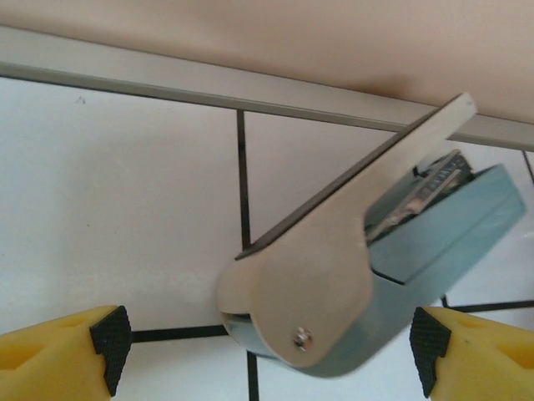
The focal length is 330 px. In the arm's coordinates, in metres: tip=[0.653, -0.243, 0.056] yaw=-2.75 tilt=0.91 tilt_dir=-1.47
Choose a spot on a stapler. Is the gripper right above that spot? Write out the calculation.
Stapler: at (334, 276)
Spot straight below the gripper: (270, 322)
Offset right in the image: about 0.019 m
Offset up in the image: about 0.014 m
Image right, in the arm's axes = (cos(yaw), sin(yaw)) = (cos(-2.75), sin(-2.75)) = (-0.924, -0.382)
Image up, in the arm's axes = (-sin(yaw), cos(yaw)) = (0.382, -0.924)
Move = offset right * image right + offset up * image up = 0.019 * (-0.924, -0.382) + 0.014 * (0.382, -0.924) = (-0.012, -0.020) m
Target = tip + move = (0.653, -0.243) + (-0.012, -0.020) = (0.641, -0.263) m
Distance to move = sqrt((-0.012)^2 + (-0.020)^2) = 0.023 m
Lined up (within 0.02 m)? 0.023 >= 0.02, so no
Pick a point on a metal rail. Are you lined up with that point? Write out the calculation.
Metal rail: at (167, 82)
Spot straight below the gripper: (270, 322)
Offset right in the image: about -0.038 m
Offset up in the image: about 0.103 m
Image right, in the arm's axes = (cos(yaw), sin(yaw)) = (cos(-2.75), sin(-2.75)) = (-0.924, -0.382)
Image up, in the arm's axes = (-sin(yaw), cos(yaw)) = (0.382, -0.924)
Move = offset right * image right + offset up * image up = -0.038 * (-0.924, -0.382) + 0.103 * (0.382, -0.924) = (0.074, -0.081) m
Target = tip + move = (0.653, -0.243) + (0.074, -0.081) = (0.727, -0.324) m
Distance to move = sqrt(0.074^2 + (-0.081)^2) = 0.110 m
Lined up (within 0.02 m)? 0.110 >= 0.02, so no
